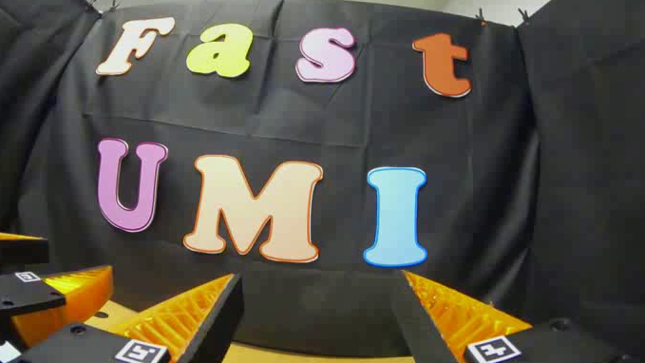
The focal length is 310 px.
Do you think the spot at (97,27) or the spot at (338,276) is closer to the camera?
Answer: Pretty sure it's the spot at (338,276).
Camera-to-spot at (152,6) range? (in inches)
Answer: I'd say 38.9 inches.
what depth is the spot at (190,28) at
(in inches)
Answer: Looks like 37.2 inches.
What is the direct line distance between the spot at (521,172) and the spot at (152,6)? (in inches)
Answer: They're about 65.3 inches apart.
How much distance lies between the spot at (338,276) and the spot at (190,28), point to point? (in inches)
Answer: 43.0 inches or so.
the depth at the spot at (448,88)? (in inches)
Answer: Roughly 35.7 inches from the viewpoint.
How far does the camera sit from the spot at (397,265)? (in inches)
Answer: It's roughly 31.1 inches from the lens.
